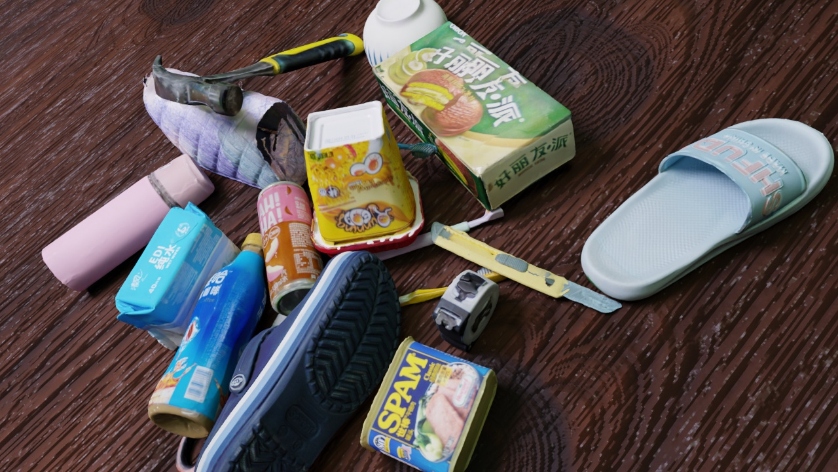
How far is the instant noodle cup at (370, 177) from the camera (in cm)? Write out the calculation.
Opposite edges: (372, 101), (372, 252)
Real size parallel to the image plane ≈ 15.2 cm
Size in pixels = 252 - 101 = 151 px
Focal length ≈ 600 px
Distance from the camera = focal length × real size / size in pixels = 600 × 15.2 / 151 = 60.4 cm
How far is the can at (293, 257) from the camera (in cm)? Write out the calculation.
Opposite edges: (276, 182), (294, 309)
Real size parallel to the image plane ≈ 13.4 cm
Size in pixels = √((294 - 276)² + (309 - 182)²) = 128 px
Distance from the camera = focal length × real size / size in pixels = 600 × 13.4 / 128 = 62.8 cm
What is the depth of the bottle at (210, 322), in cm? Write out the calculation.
Opposite edges: (260, 235), (167, 431)
Real size parallel to the image plane ≈ 21.7 cm
Size in pixels = √((260 - 167)² + (431 - 235)²) = 217 px
Distance from the camera = focal length × real size / size in pixels = 600 × 21.7 / 217 = 60.0 cm
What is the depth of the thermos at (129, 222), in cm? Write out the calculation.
Opposite edges: (54, 276), (201, 169)
Real size parallel to the image plane ≈ 22.0 cm
Size in pixels = √((201 - 54)² + (276 - 169)²) = 182 px
Distance from the camera = focal length × real size / size in pixels = 600 × 22.0 / 182 = 72.5 cm
